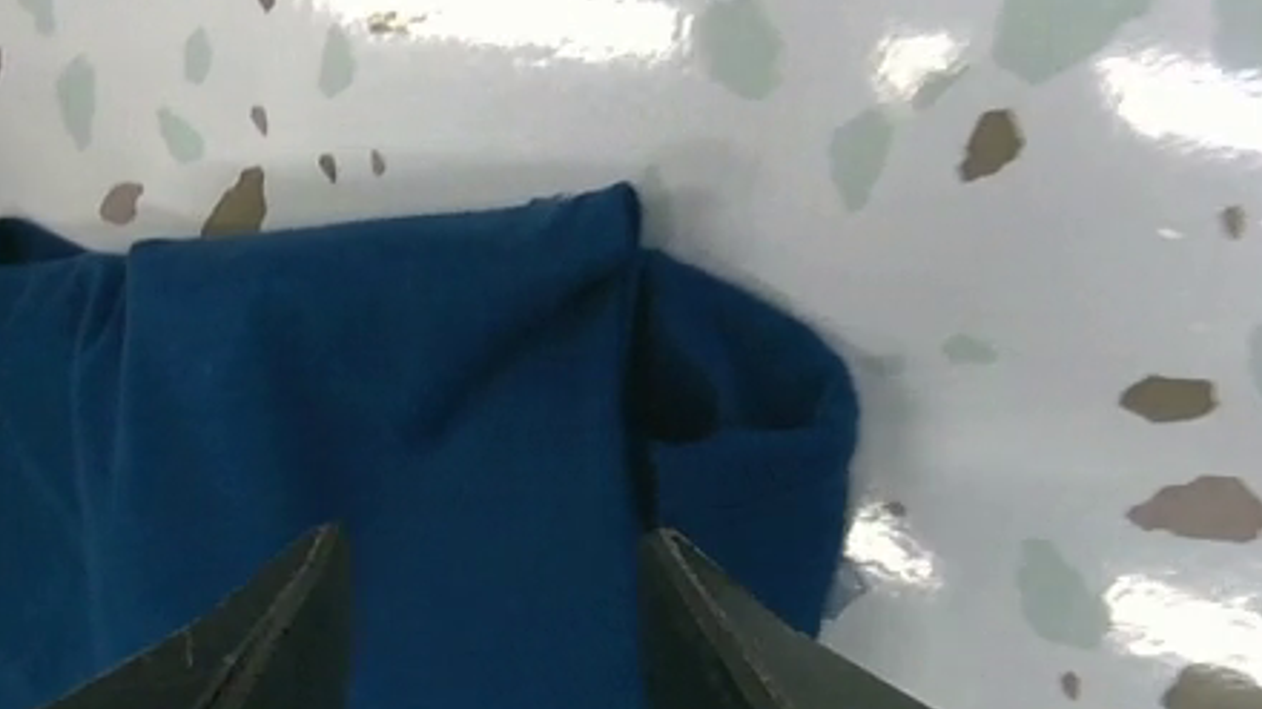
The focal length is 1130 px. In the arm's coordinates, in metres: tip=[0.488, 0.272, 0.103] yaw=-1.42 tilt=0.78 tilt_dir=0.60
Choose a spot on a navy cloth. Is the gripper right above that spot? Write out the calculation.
Navy cloth: at (491, 388)
Going straight down, the gripper lands at: (617, 464)
Gap right in the picture: about -0.023 m
Gap up in the picture: about 0.013 m
Picture right, in the arm's axes = (cos(yaw), sin(yaw)) = (cos(-1.42), sin(-1.42)) = (0.150, -0.989)
Picture up, in the arm's axes = (-sin(yaw), cos(yaw)) = (0.989, 0.150)
Move = gap right * picture right + gap up * picture up = -0.023 * (0.150, -0.989) + 0.013 * (0.989, 0.150) = (0.009, 0.025) m
New position = tip + move = (0.488, 0.272) + (0.009, 0.025) = (0.497, 0.297) m
Distance to move = sqrt(0.009^2 + 0.025^2) = 0.027 m
Lined up (within 0.02 m)? 0.027 >= 0.02, so no
